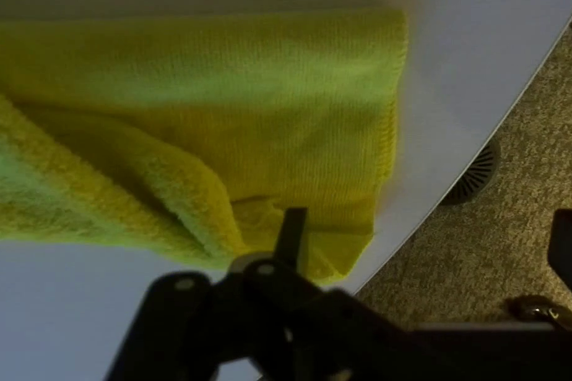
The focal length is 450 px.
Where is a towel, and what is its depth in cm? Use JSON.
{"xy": [145, 132], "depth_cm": 19.1}
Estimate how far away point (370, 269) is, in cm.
26.1
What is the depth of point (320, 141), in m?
0.207
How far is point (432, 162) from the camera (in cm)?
23.3
